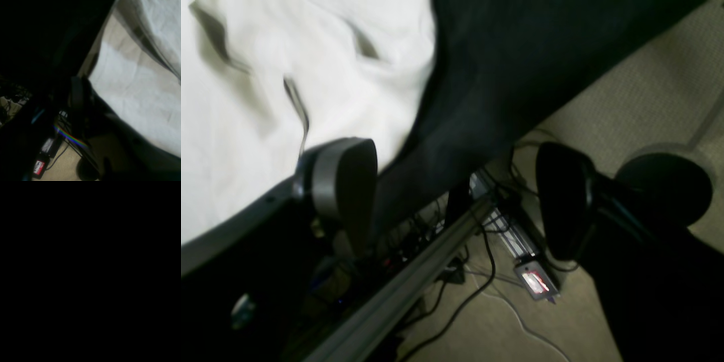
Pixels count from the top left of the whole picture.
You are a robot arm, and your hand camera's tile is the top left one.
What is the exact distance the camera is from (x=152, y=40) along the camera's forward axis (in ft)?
0.60

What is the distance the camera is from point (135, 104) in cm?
19.0

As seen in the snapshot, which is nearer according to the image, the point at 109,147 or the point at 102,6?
the point at 109,147

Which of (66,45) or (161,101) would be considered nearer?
(66,45)

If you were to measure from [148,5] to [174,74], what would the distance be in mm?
91

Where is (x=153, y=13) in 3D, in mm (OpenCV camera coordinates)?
(71, -87, 181)

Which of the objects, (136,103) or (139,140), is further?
(136,103)

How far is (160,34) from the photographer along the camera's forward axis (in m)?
0.19

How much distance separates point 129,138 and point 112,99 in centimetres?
10.6

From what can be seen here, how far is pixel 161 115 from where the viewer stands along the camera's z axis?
20.9 cm

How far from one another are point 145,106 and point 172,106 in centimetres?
4.5

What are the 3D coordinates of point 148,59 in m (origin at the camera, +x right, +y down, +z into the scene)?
(0.067, -0.036, 0.187)

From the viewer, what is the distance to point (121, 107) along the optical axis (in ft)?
0.59

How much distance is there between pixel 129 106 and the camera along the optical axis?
0.19 metres

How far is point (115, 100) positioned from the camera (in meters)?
0.17

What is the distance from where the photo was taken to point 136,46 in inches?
7.02

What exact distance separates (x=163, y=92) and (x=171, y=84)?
16mm

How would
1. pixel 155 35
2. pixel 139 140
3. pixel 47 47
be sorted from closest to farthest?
pixel 139 140
pixel 47 47
pixel 155 35

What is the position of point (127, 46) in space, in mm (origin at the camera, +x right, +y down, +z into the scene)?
(40, -49, 173)

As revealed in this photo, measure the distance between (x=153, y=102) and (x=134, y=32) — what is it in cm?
9.0

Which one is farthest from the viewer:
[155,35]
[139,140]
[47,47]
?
[155,35]

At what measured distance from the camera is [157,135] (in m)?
0.21

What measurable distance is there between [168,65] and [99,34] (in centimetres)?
10.2
